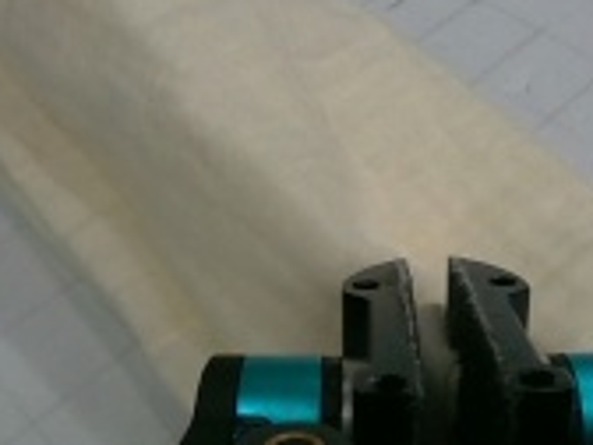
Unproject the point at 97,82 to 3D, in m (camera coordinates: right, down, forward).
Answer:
(-0.034, -0.024, 0.138)

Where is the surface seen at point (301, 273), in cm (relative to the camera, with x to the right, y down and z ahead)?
(0.1, 0.7, 10.7)

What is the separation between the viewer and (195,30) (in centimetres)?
14.1

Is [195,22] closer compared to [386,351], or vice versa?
[386,351]

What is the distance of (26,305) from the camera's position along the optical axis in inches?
5.79

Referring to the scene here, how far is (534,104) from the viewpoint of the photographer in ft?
0.56

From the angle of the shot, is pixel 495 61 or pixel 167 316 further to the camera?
pixel 495 61

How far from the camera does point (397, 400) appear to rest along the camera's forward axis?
2.91 inches

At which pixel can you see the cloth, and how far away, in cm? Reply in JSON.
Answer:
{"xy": [185, 107], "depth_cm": 12.3}

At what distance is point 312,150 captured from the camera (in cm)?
11.8

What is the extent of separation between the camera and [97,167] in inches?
5.60

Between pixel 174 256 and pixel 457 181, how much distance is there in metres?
0.05

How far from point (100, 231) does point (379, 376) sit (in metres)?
0.08

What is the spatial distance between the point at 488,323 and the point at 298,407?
23 millimetres

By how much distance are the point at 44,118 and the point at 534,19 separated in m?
0.12

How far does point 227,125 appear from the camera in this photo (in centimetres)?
11.9

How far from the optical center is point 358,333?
0.305 feet

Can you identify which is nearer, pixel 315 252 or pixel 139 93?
pixel 315 252
